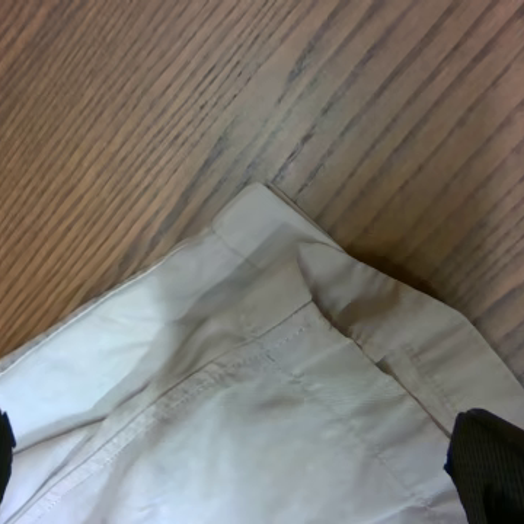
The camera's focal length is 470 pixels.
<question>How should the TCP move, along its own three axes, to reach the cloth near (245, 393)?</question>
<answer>Right: 0.006 meters, down: 0.068 meters, forward: 0.093 meters.</answer>
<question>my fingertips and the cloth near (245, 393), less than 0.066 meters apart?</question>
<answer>Nope.</answer>
